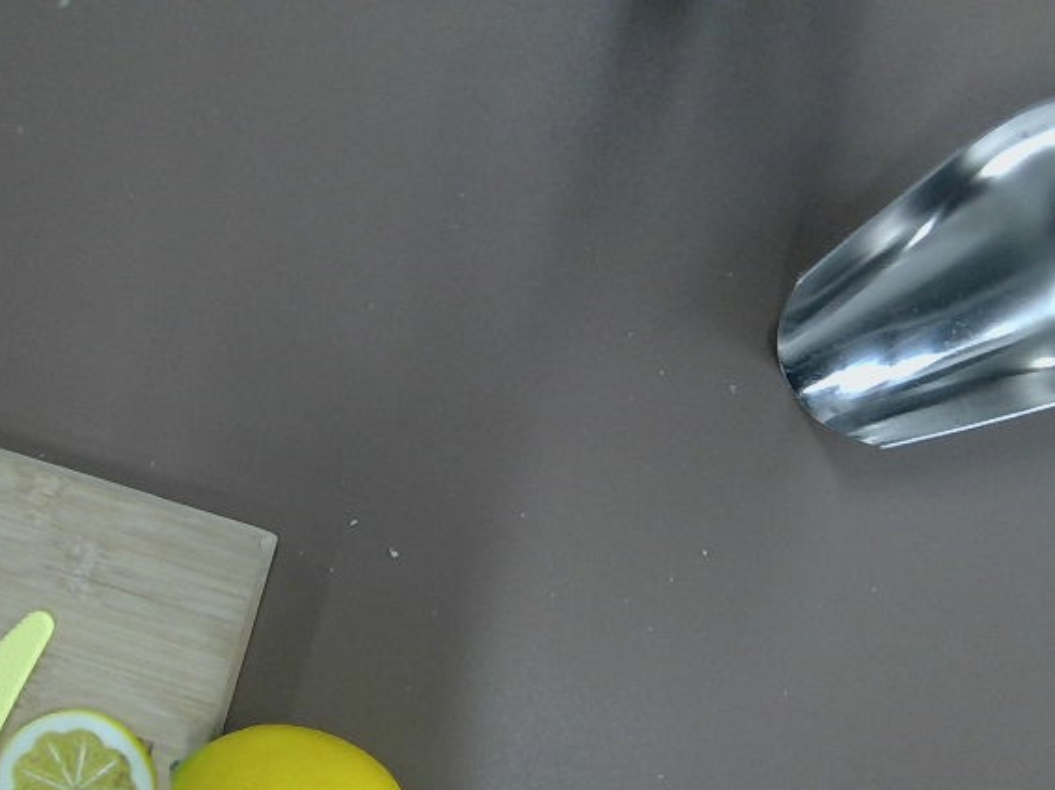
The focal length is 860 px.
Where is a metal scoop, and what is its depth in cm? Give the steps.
Position in the image: (972, 280)
Edges: (934, 171), (999, 420)
Span in pixels = √((999 - 934)² + (420 - 171)²) = 257 px
True span ≈ 9.1 cm
Distance from the camera = focal length · true span / span in pixels = 860 · 9.1 / 257 = 30.5 cm
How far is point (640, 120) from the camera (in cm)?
32.7
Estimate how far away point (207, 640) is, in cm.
31.8
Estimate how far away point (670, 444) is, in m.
0.33
